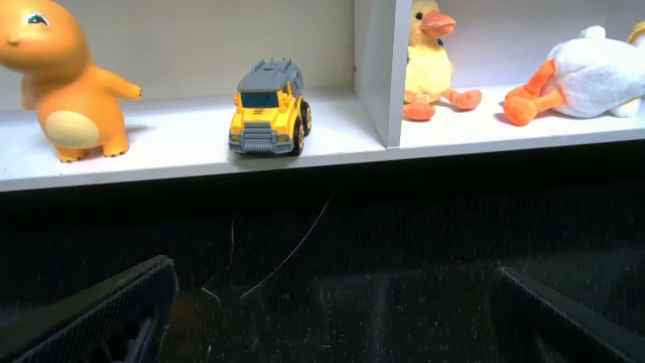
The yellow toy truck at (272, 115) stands 0.068 m high.
